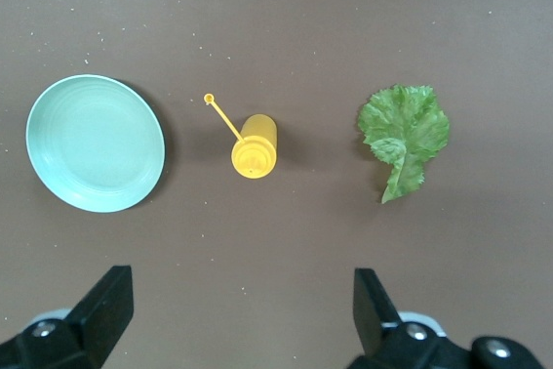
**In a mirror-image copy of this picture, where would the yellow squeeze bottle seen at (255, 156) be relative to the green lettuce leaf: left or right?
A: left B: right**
B

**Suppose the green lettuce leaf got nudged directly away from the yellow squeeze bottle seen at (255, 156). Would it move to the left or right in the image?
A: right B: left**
A

